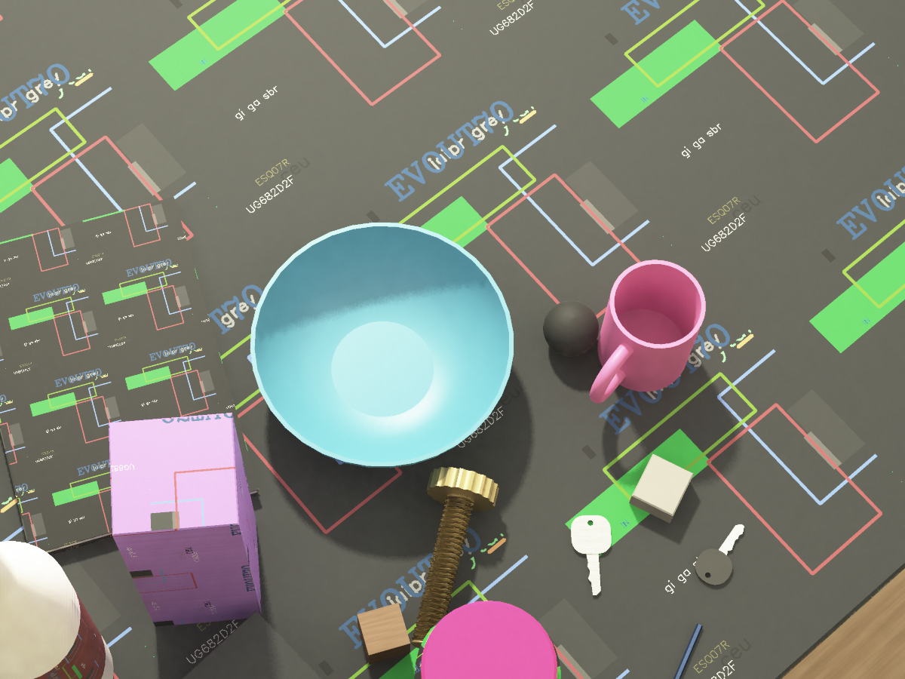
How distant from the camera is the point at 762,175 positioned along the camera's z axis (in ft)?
4.751

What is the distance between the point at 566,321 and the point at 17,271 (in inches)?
15.56

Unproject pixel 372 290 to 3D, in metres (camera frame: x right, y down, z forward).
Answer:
(-0.058, -0.036, 1.390)

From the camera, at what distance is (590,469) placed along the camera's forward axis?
1356 millimetres

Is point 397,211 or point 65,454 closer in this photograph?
point 65,454

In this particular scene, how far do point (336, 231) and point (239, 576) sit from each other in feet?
0.901

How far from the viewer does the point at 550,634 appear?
4.301 ft

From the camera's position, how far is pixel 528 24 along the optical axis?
1491 mm

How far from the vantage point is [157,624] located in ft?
4.259

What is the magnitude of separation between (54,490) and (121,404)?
0.076 meters

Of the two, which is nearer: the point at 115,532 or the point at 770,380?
the point at 115,532

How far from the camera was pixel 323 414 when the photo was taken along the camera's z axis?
53.37 inches

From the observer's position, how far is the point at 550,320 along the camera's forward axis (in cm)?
136.3

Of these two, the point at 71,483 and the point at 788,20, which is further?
the point at 788,20

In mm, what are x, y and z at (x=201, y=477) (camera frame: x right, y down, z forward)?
(-145, 80, 1116)

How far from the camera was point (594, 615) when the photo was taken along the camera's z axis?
1317 millimetres

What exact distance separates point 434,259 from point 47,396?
0.947ft
